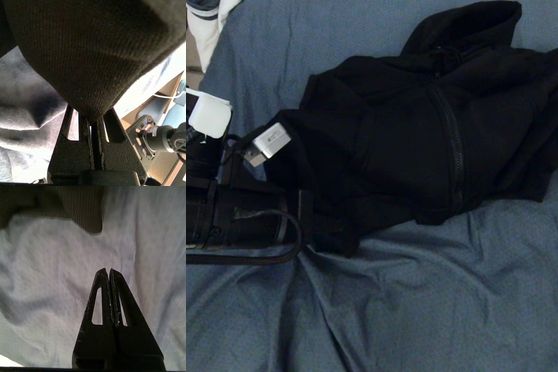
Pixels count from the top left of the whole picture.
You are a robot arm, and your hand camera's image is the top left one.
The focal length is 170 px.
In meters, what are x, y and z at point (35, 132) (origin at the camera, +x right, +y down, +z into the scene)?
(-0.049, 0.034, 0.140)

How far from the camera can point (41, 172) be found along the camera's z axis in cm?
19.9

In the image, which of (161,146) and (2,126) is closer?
(2,126)

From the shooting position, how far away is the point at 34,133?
0.456 ft

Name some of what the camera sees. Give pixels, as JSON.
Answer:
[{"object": "hoodie", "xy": [88, 51]}]

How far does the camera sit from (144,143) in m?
0.546

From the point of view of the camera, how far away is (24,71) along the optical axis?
117 millimetres

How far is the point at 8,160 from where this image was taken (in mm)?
139

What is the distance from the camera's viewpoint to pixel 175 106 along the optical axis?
153.3 cm

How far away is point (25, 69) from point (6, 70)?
1.4cm

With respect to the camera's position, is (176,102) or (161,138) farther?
(176,102)

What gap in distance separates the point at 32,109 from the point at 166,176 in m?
0.920

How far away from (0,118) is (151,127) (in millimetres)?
523

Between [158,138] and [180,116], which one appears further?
[180,116]

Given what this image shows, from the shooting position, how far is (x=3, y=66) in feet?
0.338

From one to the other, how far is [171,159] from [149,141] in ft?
1.549

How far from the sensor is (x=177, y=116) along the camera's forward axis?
1.511 m

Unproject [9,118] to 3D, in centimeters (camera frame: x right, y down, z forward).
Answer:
(-5.8, 1.7, 11.1)
